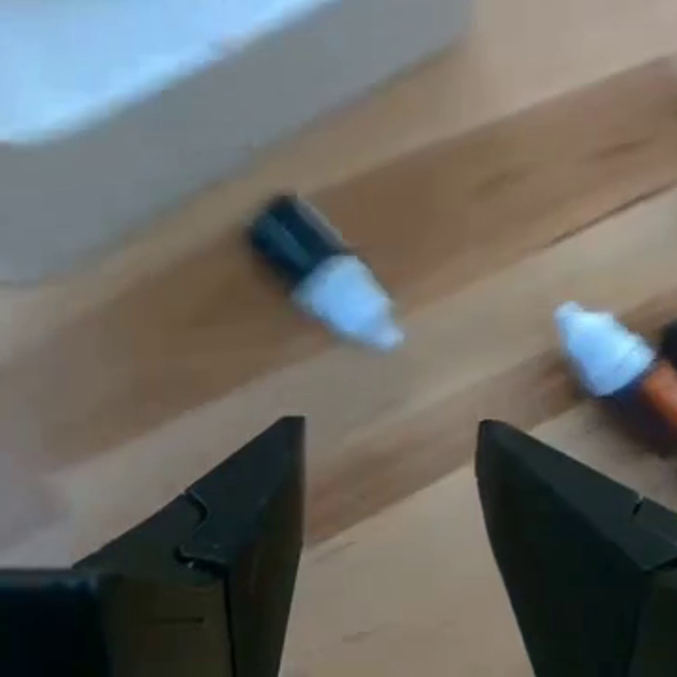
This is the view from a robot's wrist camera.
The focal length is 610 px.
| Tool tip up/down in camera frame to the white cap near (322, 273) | up |
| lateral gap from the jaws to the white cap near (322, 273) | left 1.7 centimeters |
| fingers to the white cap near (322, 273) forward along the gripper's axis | 6.1 centimeters |
